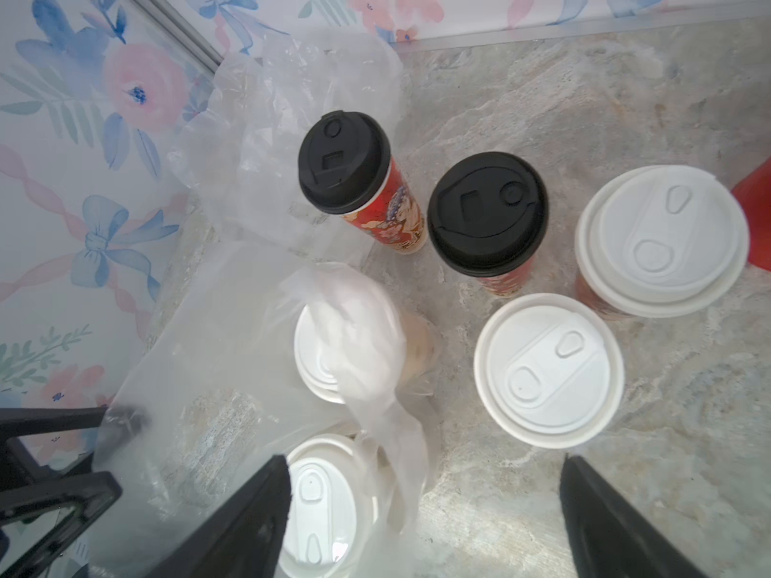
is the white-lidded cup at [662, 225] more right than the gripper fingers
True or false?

True

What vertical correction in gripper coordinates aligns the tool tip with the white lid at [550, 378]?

The up/down offset of the white lid at [550, 378] from the tool axis, in the end effector's frame, is 42 mm down.

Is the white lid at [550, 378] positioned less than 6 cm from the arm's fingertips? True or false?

False

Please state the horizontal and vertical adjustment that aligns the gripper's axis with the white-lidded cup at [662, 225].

Move the gripper 136 mm right and 34 mm up.

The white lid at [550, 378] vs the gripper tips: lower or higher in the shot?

The white lid at [550, 378] is higher in the shot.

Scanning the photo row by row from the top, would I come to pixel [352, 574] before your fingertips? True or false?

False.

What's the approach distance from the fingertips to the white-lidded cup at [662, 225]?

Looks like 126 mm.

